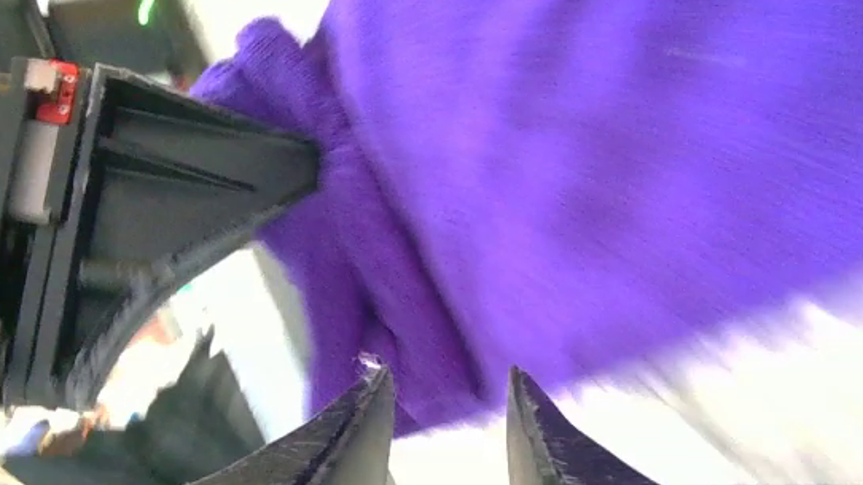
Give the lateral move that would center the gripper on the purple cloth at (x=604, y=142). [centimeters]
Right by 3.2 cm.
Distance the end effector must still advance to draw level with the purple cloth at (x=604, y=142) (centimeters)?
About 2.6 cm.
